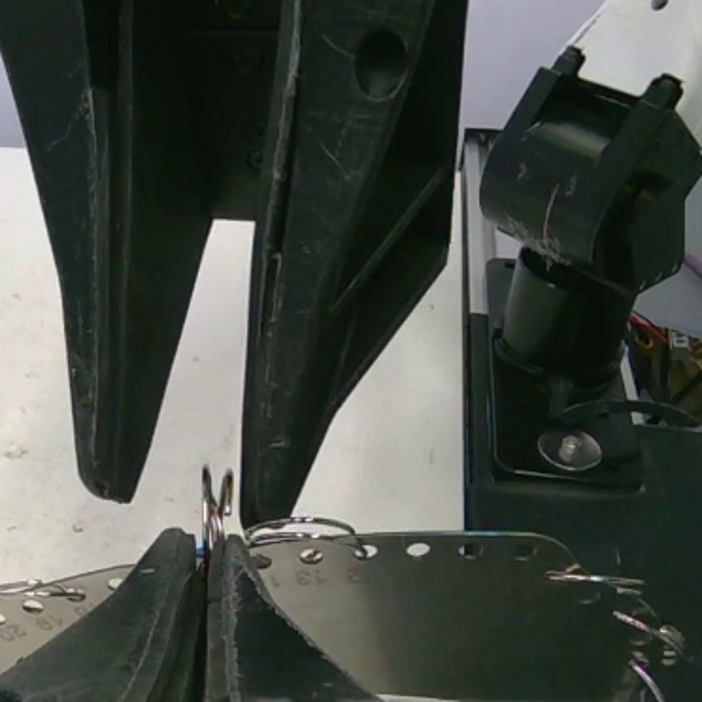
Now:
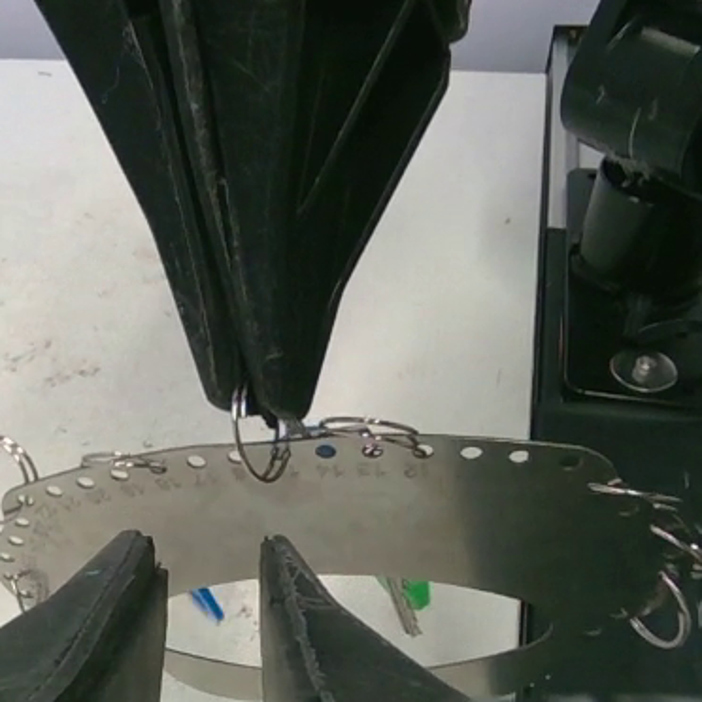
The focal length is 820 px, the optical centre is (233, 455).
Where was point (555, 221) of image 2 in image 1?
[477, 307]
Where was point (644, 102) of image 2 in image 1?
[556, 195]
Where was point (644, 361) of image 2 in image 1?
[569, 440]
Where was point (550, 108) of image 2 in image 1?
[466, 204]
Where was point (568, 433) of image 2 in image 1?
[503, 513]
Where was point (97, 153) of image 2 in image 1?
[25, 236]
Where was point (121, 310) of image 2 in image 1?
[50, 391]
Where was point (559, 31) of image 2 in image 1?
[470, 133]
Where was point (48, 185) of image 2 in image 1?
out of view
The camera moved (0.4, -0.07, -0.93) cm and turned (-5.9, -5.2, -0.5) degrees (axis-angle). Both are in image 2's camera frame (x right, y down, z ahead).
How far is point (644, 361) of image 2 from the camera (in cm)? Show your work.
Match in image 1: (569, 440)
Lens distortion: small
Corrected for the turn = (569, 440) rotated by (5.9, 5.2, 0.5) degrees = (663, 356)
Parallax in x = 663 - 644 = 19 px
Pixels from centre = 663 - 233 = 430 px
Depth = (focal length × move right - pixels from centre × move ahead) / parallax = (820 × 0.4 - 430 × (-0.93)) / 19 = (328 - (-399.9)) / 19 = 727.9 / 19 = 38.3 cm
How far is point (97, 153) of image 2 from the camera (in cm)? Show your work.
Match in image 1: (25, 236)
Lens distortion: small
Corrected for the turn = (25, 236) rotated by (5.9, 5.2, 0.5) degrees = (99, 146)
Parallax in y = 146 - 153 = -7 px, too small to triangulate
Estimated depth ≈ 59.0 cm
